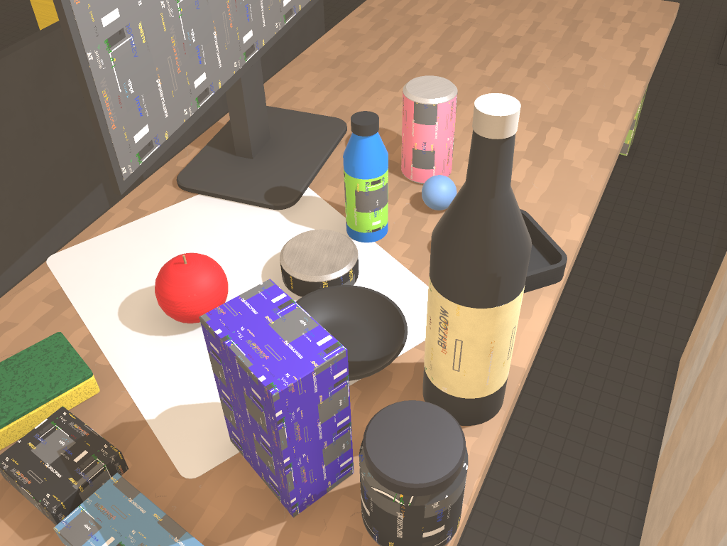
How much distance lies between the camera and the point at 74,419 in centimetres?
61.7

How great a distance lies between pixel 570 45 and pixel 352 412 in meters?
0.83

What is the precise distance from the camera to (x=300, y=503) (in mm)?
569

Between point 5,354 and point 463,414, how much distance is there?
1.505 feet

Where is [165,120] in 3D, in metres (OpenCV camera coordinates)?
(-0.201, -0.154, 0.715)

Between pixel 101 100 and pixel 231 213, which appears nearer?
pixel 101 100

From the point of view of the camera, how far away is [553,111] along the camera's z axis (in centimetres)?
104.2

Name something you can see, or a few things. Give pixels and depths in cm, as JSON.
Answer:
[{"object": "jar", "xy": [412, 475], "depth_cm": 48.7}, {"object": "box", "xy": [60, 464], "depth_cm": 58.4}]

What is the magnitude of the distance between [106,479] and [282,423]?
0.656 ft

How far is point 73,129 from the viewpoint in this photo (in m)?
1.10

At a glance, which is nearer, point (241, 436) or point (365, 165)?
point (241, 436)

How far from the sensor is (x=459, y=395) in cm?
61.0

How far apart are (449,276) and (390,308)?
19.4cm

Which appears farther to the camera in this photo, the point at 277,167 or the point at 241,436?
the point at 277,167

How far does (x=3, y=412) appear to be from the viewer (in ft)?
2.04

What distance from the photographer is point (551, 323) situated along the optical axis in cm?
196.6

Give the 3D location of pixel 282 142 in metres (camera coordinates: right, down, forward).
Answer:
(-0.112, -0.179, 0.975)

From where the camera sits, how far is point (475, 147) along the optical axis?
1.564 feet
